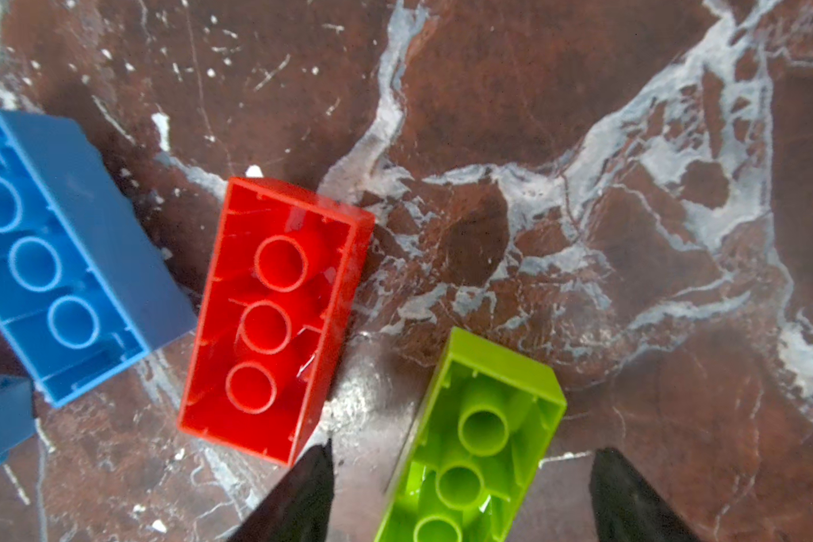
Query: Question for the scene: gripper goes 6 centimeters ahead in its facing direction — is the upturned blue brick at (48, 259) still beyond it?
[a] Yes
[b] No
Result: [b] No
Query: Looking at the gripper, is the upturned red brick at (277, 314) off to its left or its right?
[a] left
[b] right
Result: [a] left
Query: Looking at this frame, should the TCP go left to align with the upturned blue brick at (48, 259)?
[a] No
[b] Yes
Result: [b] Yes
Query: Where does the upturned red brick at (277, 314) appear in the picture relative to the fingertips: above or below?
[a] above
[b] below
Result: [a] above
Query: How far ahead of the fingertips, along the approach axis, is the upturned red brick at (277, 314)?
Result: 0.9 inches
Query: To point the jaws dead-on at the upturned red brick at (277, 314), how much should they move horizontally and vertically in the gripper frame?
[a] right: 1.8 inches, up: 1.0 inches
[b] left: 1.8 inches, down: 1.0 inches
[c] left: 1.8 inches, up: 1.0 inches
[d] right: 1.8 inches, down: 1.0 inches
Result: [c] left: 1.8 inches, up: 1.0 inches
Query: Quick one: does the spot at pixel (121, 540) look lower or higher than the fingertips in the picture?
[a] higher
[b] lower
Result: [b] lower
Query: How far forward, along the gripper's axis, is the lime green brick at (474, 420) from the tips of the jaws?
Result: 0.5 inches
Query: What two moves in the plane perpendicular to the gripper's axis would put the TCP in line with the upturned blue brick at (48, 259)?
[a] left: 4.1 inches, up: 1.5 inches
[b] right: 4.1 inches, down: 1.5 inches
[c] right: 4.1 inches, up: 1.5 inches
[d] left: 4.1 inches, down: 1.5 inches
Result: [a] left: 4.1 inches, up: 1.5 inches
